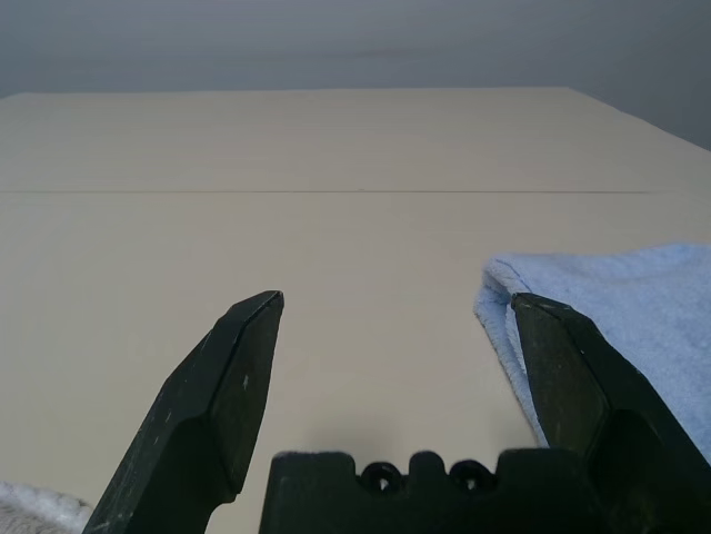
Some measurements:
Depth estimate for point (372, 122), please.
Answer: Approximately 641 mm.
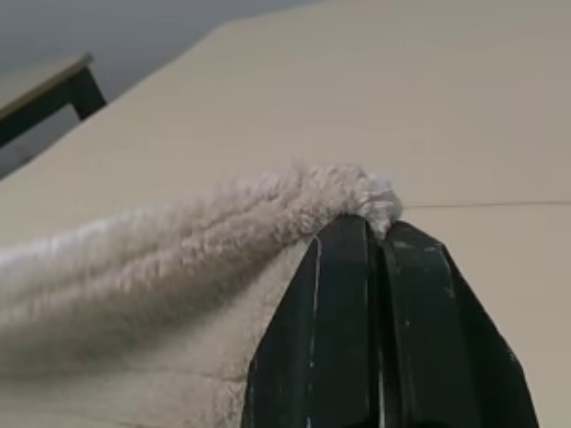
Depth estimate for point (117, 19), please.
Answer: Approximately 1834 mm.
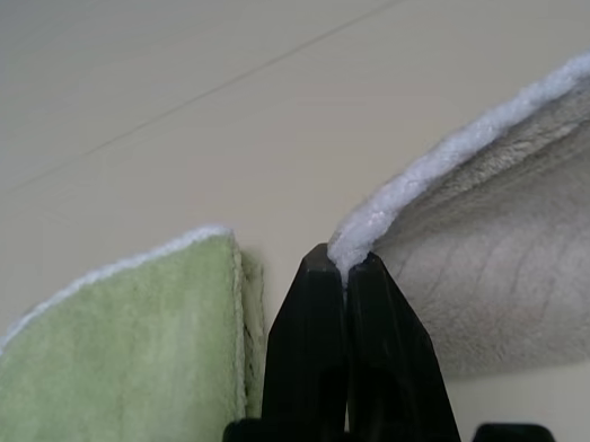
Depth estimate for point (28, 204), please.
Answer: Approximately 352 mm.
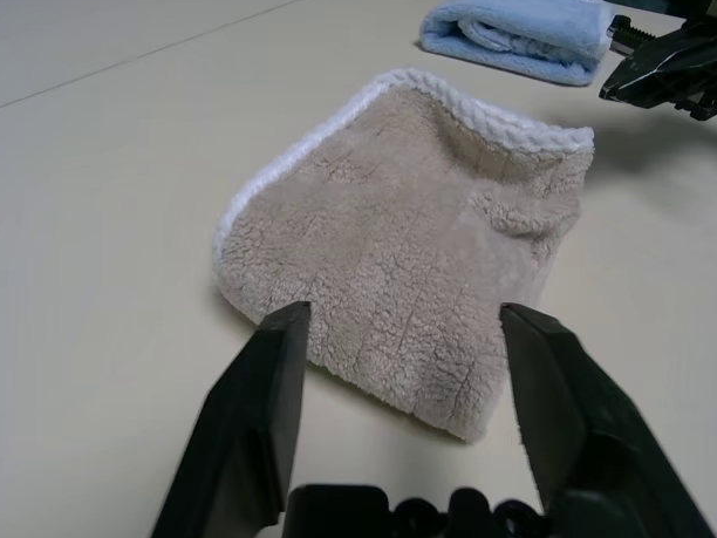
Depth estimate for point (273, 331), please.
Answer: Approximately 94 mm.
